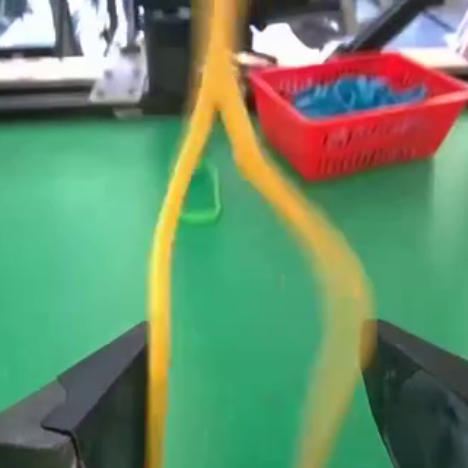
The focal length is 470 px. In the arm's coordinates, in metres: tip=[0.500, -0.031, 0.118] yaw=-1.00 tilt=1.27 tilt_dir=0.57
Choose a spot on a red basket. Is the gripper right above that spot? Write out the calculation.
Red basket: pixel (338, 146)
Spot straight below the gripper: below the image
Error right in the image: about 0.078 m
Error up in the image: about 0.248 m
Image right, in the arm's axes = (cos(yaw), sin(yaw)) = (cos(-1.00), sin(-1.00)) = (0.540, -0.841)
Image up, in the arm's axes = (-sin(yaw), cos(yaw)) = (0.841, 0.540)
Move = error right * image right + error up * image up = 0.078 * (0.540, -0.841) + 0.248 * (0.841, 0.540) = (0.251, 0.068) m
Target = tip + move = (0.500, -0.031) + (0.251, 0.068) = (0.751, 0.037) m
Length of the move = sqrt(0.251^2 + 0.068^2) = 0.260 m
Lined up (within 0.02 m)? 0.260 >= 0.02, so no
